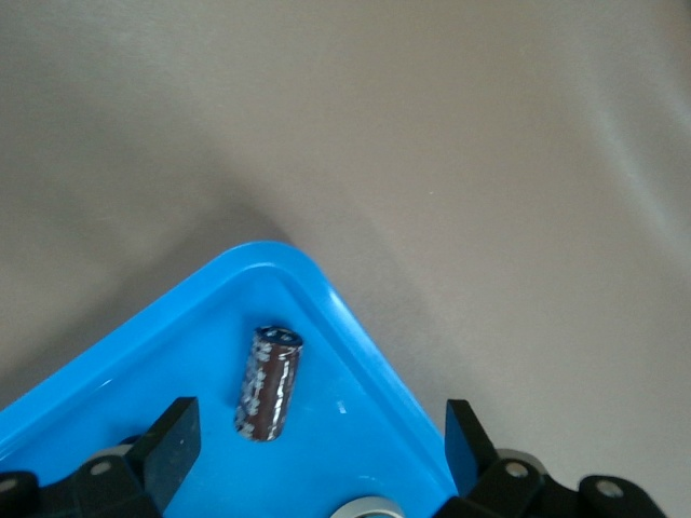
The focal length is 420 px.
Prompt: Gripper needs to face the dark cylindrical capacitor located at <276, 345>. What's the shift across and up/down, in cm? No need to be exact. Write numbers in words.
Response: left: three centimetres, then up: one centimetre

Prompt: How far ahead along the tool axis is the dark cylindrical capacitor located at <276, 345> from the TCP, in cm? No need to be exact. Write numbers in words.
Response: six centimetres

